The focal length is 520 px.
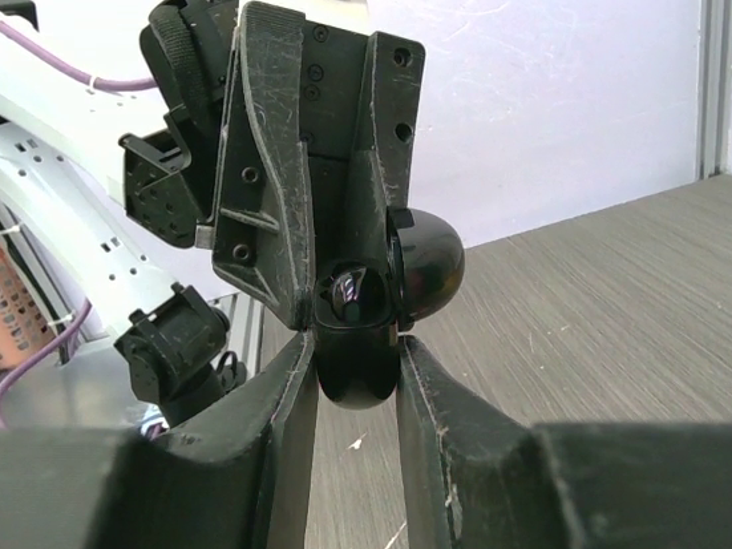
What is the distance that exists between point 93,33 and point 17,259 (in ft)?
1.10

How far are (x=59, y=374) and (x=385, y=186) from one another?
0.72 m

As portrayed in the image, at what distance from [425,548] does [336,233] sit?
152mm

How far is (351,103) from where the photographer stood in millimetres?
208

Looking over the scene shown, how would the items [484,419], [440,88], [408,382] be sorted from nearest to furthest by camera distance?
[484,419] → [408,382] → [440,88]

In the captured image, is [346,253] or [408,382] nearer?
[408,382]

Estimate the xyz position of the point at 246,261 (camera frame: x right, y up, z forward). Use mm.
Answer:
(-46, 5, 201)

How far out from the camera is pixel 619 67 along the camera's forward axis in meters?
0.73

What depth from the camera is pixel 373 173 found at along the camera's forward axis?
17.9 cm

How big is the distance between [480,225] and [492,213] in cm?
2.5

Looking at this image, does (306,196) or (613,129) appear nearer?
(306,196)

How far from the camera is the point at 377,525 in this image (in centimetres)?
38.5

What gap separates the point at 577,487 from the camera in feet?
0.10

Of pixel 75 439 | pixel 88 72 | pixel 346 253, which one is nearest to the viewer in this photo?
pixel 75 439

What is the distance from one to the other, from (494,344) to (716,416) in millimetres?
202

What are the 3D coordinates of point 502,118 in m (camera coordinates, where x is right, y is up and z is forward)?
(0.194, 0.220, 0.740)

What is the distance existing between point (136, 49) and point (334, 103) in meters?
0.53

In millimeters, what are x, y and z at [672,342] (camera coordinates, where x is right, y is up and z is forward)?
(282, -62, 475)

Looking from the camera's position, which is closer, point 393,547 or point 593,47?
point 393,547

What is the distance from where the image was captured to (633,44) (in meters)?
0.72

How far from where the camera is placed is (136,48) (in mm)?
619

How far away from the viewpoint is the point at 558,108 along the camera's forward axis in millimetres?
744

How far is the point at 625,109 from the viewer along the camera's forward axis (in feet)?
2.49
